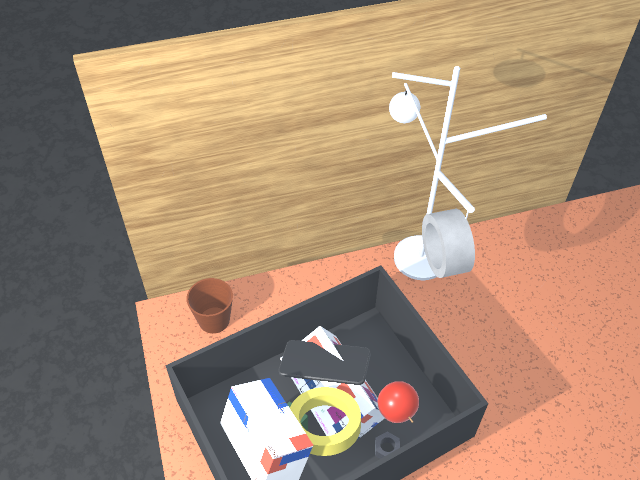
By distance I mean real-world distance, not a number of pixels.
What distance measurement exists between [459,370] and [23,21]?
2964 mm

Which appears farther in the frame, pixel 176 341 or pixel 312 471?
pixel 176 341

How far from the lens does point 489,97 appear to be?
171.6 cm

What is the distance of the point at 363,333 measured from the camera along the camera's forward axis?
130.4 cm

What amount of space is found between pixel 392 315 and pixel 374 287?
59 mm

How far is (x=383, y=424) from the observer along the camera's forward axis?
119.5 centimetres

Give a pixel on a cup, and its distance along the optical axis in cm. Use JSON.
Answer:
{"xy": [209, 303], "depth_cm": 132.5}

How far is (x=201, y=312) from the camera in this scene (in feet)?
4.338

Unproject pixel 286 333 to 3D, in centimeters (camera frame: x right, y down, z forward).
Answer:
(-5.7, 16.0, 123.8)

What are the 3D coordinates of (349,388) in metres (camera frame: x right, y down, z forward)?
(0.046, 0.233, 1.133)

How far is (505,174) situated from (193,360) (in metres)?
1.142

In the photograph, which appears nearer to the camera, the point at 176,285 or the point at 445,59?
the point at 445,59

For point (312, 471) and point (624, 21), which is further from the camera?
point (624, 21)

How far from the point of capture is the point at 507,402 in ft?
4.018

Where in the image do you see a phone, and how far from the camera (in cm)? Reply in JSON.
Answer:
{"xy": [325, 363], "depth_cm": 115.6}

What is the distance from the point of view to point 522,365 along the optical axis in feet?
4.164

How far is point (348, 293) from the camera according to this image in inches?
49.24

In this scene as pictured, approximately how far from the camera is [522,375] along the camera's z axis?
1.257 m

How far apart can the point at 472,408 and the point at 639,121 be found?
225.3 cm
